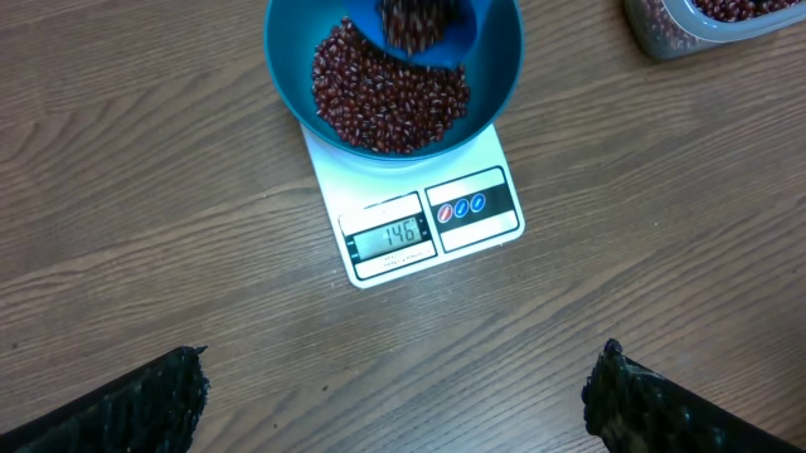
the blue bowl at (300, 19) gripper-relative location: 74 millimetres to the left, 78 millimetres up, 257 millimetres forward.
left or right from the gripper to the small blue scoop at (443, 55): Right.
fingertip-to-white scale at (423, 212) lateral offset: 16 millimetres to the right.
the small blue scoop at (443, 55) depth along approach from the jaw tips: 273 millimetres.
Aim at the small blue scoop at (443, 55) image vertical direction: Up.
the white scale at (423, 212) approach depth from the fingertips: 237 millimetres.
